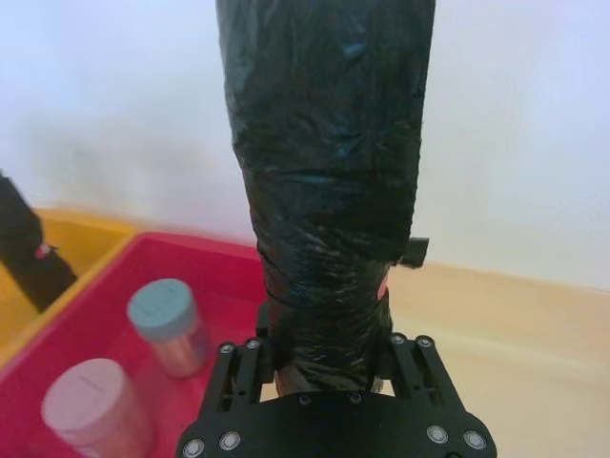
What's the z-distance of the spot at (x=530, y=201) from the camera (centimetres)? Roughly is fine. Along the camera's viewing axis, the spot at (x=530, y=201) is 27 cm out.
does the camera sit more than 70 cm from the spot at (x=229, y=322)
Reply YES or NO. NO
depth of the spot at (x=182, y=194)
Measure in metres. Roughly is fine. From the lens, the spot at (x=182, y=194) is about 0.38 m away.
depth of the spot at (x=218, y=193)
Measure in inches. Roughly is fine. From where the picture was taken, the spot at (x=218, y=193) is about 14 in away.
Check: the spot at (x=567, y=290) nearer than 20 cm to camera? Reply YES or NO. NO
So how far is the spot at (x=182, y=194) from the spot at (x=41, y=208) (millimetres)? Going straight from the spot at (x=182, y=194) to the spot at (x=41, y=208) covers 229 mm.
